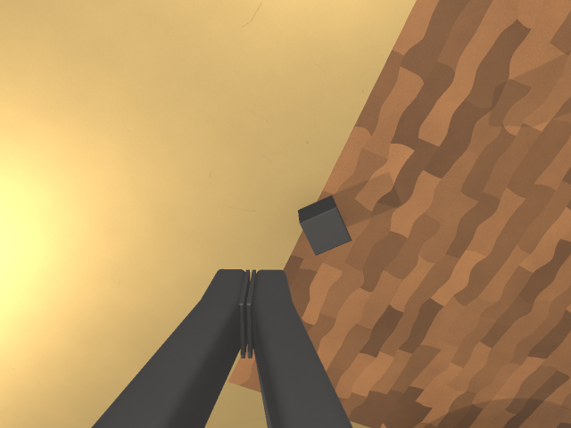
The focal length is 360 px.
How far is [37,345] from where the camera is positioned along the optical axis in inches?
8.98

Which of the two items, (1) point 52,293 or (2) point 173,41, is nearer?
(2) point 173,41

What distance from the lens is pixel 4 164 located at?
18.7cm

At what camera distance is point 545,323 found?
22.5cm

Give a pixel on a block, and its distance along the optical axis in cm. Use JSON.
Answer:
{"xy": [323, 226], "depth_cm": 17.8}

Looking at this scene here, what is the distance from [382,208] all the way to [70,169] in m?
0.167

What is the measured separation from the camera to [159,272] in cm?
21.0

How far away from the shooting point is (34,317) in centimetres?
22.1

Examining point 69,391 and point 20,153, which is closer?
point 20,153

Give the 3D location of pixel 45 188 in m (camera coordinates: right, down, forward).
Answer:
(-0.128, -0.014, 0.191)

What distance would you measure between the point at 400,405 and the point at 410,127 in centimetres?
18.9

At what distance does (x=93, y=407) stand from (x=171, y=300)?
0.106 m

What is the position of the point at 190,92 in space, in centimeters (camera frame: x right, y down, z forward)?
(-4.6, -5.9, 17.5)

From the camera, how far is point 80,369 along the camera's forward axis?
235mm

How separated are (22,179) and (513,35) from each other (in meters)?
0.253

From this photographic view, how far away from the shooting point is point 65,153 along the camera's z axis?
18.5cm

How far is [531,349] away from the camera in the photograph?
0.232 meters

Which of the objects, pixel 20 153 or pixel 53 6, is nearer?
pixel 53 6
